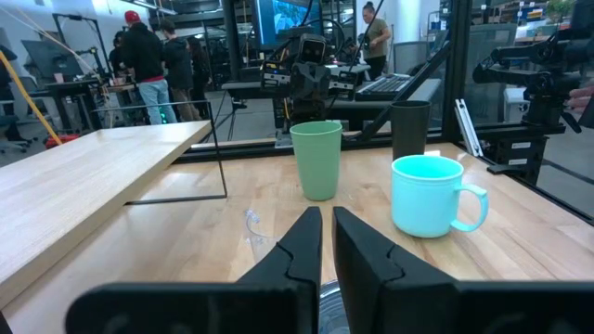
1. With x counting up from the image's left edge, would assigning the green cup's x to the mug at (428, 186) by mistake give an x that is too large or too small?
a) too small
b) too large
a)
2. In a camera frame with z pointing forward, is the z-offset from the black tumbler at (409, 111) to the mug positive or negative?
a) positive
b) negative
b)
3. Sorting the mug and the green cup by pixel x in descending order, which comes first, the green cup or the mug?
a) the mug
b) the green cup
a)
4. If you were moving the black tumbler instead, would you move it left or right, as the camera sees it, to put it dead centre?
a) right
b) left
b)
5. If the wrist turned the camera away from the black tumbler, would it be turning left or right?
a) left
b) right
a)
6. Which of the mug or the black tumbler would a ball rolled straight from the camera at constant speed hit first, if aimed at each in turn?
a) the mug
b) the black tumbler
a)
